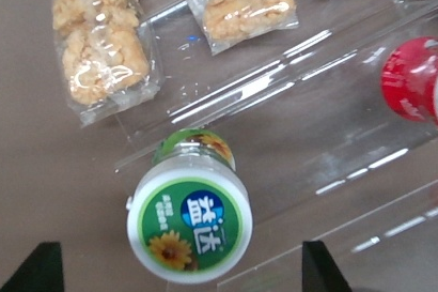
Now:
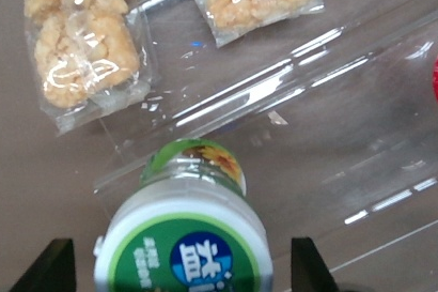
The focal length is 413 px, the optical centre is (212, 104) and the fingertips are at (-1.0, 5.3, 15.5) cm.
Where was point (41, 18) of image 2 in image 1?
[67, 31]
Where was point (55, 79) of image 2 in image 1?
[80, 81]
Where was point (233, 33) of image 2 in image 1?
[225, 44]
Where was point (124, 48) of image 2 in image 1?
[137, 56]
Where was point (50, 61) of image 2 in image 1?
[76, 66]
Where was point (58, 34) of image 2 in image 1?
[82, 44]
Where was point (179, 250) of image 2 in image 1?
[187, 203]
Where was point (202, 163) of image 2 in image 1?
[201, 146]
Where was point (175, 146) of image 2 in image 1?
[179, 134]
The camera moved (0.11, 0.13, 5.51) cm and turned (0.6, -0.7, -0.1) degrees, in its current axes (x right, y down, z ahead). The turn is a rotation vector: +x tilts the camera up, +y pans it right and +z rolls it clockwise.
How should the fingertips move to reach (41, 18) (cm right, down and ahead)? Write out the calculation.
Same point in image 1: (67, 31)
Lens distortion: small
With the camera's turn undone = (67, 31) rotated by (-0.6, 0.7, 0.1) degrees = (73, 36)
Shift in x = 73 - 41 = 32 px
Pixels from centre = 73 - 212 = -139 px
Depth = (focal length · move right - pixels from centre · move ahead) / shift = (413 · 0.11 - (-139) · 5.51) / 32 = (45.43 - (-765.89)) / 32 = 811.32 / 32 = 25.4 cm
Right of the camera = (x - centre x) · depth / focal length = (41 - 212) · 25.4 / 413 = -10.5 cm
Down from the camera = (y - centre y) · depth / focal length = (18 - 104) · 25.4 / 413 = -5.3 cm
Offset = (right, down, depth) - fingertips = (-10.5, -5.3, 25.4) - (-1.0, 5.3, 15.5) = (-9.5, -10.6, 9.9) cm
If I closed now, would that point be between the fingertips? no
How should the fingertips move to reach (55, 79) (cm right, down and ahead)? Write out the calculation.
Same point in image 1: (80, 81)
Lens distortion: small
With the camera's turn undone = (80, 81) rotated by (-0.6, 0.7, 0.1) degrees = (86, 85)
Shift in x = 86 - 55 = 31 px
Pixels from centre = 86 - 212 = -126 px
Depth = (focal length · move right - pixels from centre · move ahead) / shift = (413 · 0.11 - (-126) · 5.51) / 31 = (45.43 - (-694.26)) / 31 = 739.69 / 31 = 23.9 cm
Right of the camera = (x - centre x) · depth / focal length = (55 - 212) · 23.9 / 413 = -9.1 cm
Down from the camera = (y - centre y) · depth / focal length = (79 - 104) · 23.9 / 413 = -1.4 cm
Offset = (right, down, depth) - fingertips = (-9.1, -1.4, 23.9) - (-1.0, 5.3, 15.5) = (-8.1, -6.7, 8.4) cm
If I closed now, would that point be between the fingertips? no
